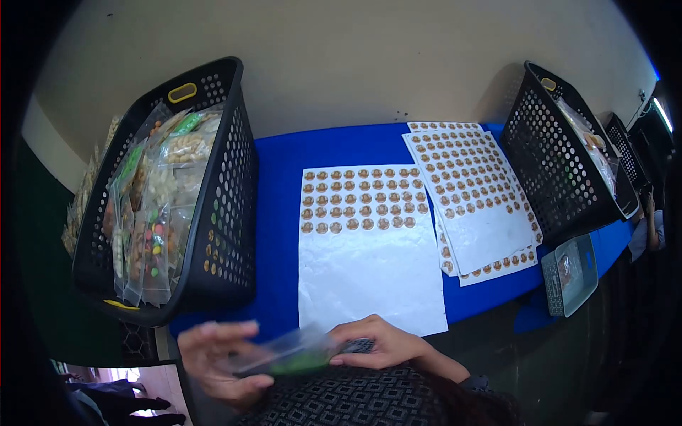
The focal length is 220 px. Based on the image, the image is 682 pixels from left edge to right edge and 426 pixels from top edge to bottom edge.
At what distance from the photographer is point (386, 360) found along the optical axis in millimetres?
195

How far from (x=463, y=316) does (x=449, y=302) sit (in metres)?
0.057

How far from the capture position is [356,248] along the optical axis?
20.77 inches

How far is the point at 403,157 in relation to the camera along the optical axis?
25.46 inches

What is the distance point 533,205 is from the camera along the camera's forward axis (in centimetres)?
49.9

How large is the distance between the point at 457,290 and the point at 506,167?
1.603 ft

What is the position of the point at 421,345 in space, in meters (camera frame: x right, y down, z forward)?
(0.094, 0.174, 0.220)

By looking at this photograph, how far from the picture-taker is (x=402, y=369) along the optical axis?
0.734 ft

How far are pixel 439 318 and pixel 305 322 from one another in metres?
0.313

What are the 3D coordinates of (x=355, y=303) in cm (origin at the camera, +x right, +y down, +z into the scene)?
(2.0, 22.1, 46.5)

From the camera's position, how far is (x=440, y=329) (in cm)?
42.3

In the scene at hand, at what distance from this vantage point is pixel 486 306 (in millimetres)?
438

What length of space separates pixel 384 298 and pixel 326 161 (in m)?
0.418

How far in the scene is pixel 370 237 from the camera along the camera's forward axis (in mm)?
539

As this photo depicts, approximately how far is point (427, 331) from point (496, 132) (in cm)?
76.7

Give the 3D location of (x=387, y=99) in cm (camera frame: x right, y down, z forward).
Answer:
(13.6, -36.0, 66.3)

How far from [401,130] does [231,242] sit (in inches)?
24.31

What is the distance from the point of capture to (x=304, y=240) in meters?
0.537
